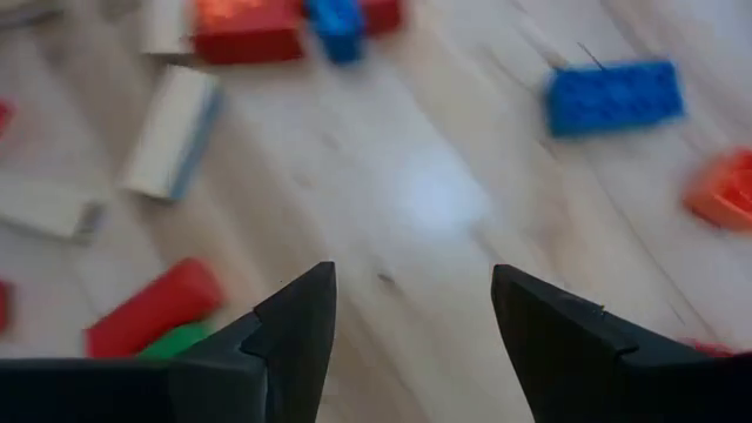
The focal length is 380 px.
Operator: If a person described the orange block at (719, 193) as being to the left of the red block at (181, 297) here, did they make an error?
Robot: yes
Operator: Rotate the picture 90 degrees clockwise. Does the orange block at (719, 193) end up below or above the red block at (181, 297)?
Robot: below
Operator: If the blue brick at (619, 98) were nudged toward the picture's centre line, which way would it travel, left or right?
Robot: left
